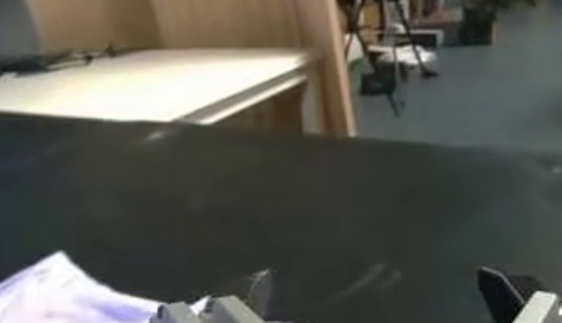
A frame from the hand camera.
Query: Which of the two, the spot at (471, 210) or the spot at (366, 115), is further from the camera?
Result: the spot at (366, 115)
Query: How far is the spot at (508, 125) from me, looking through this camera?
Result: approximately 285.6 centimetres
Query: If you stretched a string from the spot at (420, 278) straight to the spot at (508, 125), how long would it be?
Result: approximately 272.7 centimetres
